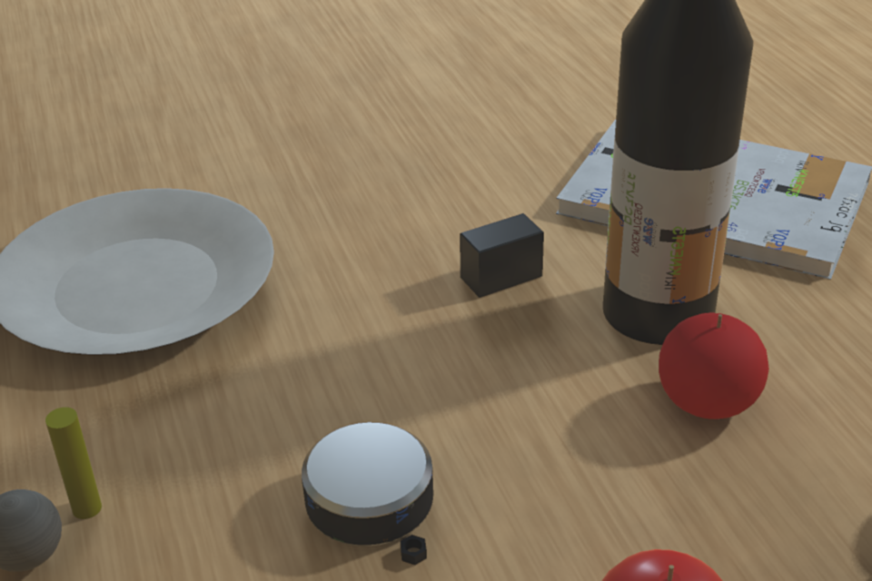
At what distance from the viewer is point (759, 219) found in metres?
1.03

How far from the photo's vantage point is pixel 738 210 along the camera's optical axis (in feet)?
3.43

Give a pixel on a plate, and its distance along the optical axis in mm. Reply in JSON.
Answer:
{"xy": [132, 270], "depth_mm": 1021}

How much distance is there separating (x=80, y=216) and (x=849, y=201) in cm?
66.7

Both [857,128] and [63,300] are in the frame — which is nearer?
[63,300]

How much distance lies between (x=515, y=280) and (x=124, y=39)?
2.110 ft

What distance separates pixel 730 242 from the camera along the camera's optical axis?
3.337 feet

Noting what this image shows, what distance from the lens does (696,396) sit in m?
0.83

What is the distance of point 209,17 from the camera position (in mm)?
1433

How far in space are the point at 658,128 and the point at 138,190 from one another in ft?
1.61

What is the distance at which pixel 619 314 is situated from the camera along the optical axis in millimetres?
937

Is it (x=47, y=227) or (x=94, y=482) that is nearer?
(x=94, y=482)

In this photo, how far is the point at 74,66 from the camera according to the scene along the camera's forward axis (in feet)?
4.39

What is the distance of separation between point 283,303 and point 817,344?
41.9 cm

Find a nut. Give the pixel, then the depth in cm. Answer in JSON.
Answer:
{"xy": [411, 544], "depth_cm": 77.4}

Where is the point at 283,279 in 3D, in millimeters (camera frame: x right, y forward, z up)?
(-126, 1013, 9)

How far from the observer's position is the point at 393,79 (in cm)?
129.5

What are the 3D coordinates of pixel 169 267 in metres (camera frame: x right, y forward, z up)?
(-0.224, 1.023, 0.019)

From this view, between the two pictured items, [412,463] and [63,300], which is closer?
[412,463]
